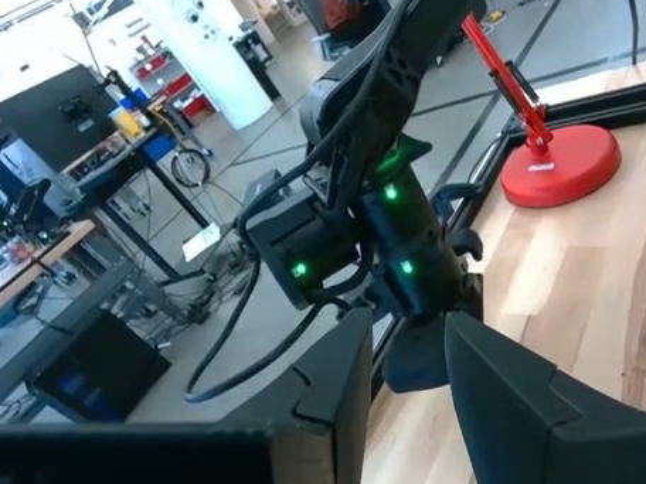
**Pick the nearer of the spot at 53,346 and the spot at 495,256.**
spot at 495,256

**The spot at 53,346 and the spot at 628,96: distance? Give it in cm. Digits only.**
254.2

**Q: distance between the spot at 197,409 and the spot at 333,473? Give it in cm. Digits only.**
231.6

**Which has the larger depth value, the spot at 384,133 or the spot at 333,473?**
spot at 384,133

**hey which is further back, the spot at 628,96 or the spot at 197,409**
spot at 197,409

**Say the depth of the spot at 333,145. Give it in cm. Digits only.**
30.0

